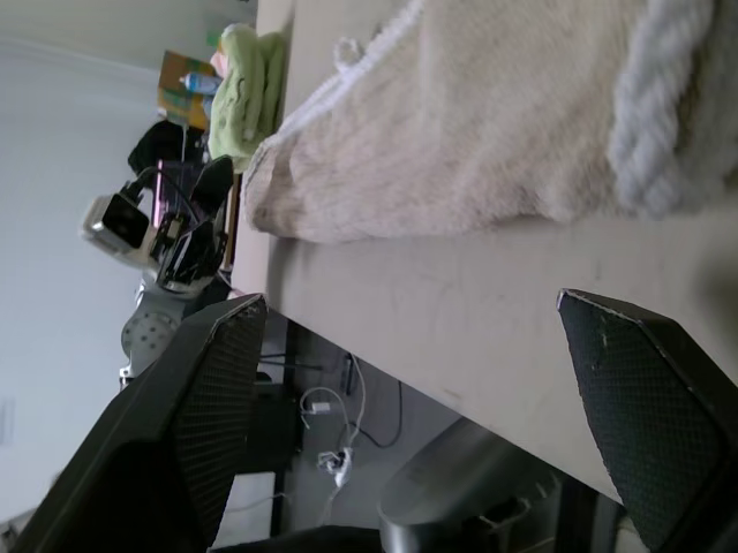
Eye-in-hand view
How much more remote from the camera is the surface at (x=319, y=135) than the surface at (x=468, y=334)? Answer: around 13.9 cm
What's the difference between how far the surface at (x=405, y=224) is and how far the surface at (x=649, y=479) is from the camera? Answer: around 12.8 cm
Which is closest to the camera between the surface at (x=205, y=497) and the surface at (x=115, y=233)? Answer: the surface at (x=205, y=497)
